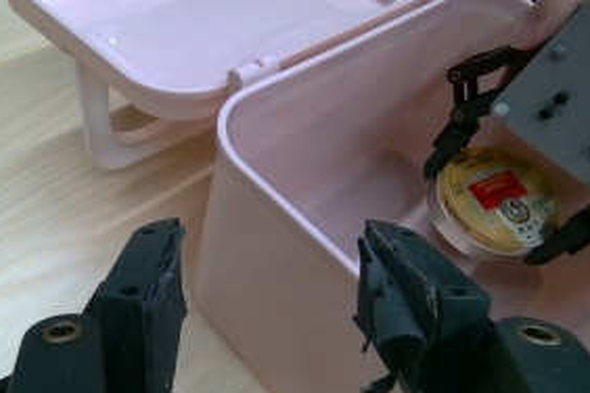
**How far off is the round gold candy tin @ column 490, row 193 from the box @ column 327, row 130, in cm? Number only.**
10.7

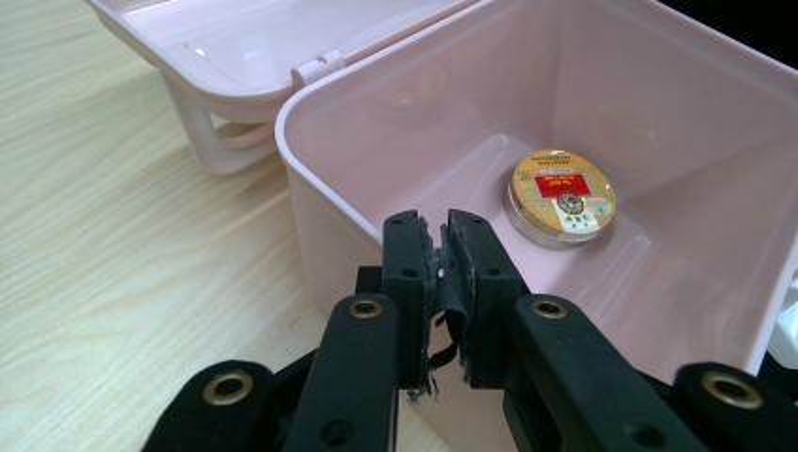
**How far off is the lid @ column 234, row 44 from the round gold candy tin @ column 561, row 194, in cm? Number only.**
21.6

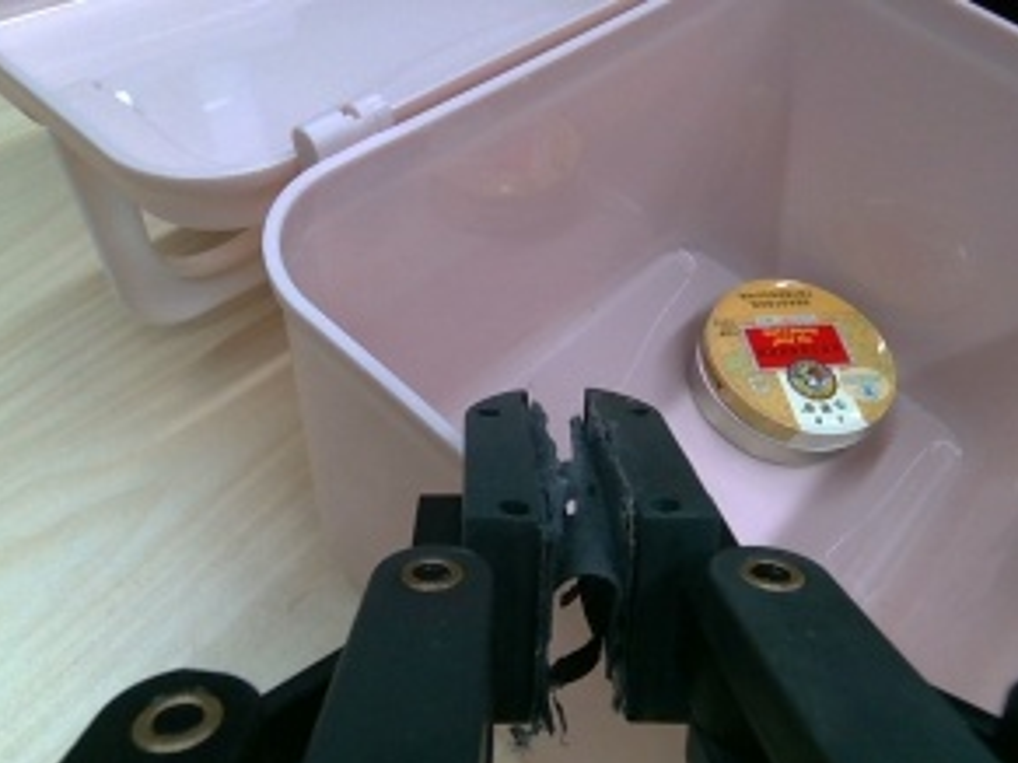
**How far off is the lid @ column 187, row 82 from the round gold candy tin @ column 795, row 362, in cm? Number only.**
21.6

